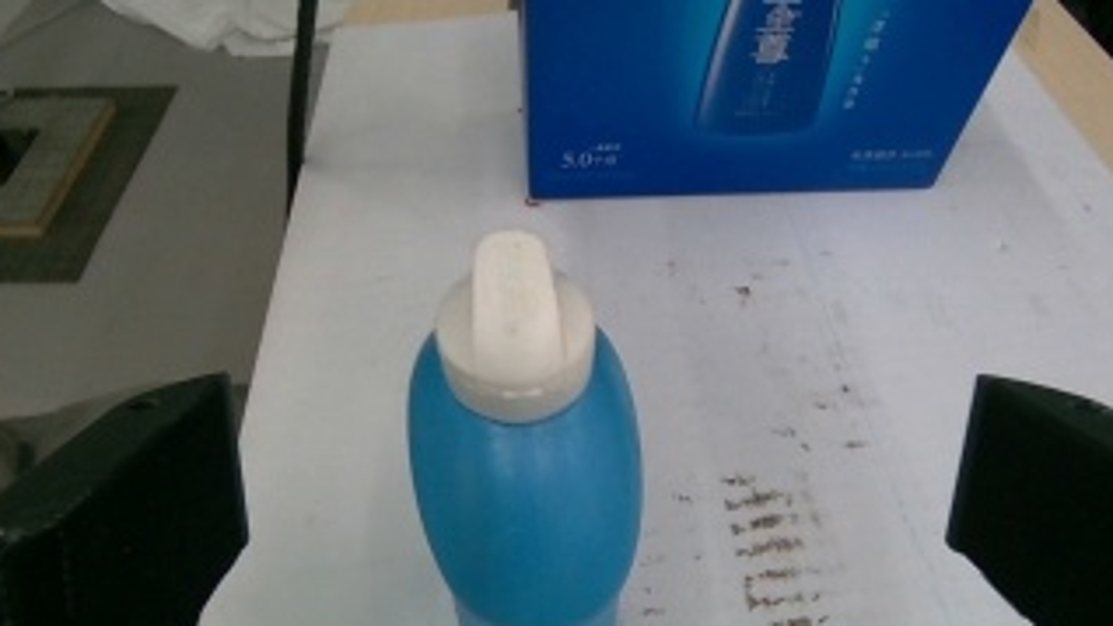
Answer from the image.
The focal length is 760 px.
Working up from the photo's lower edge, would the blue plastic bottle at (523,424) be met later than the white cap at (516,326)? no
Moving the blue box at (750,64) which way, right or left, would make it less off-centre in the picture? left
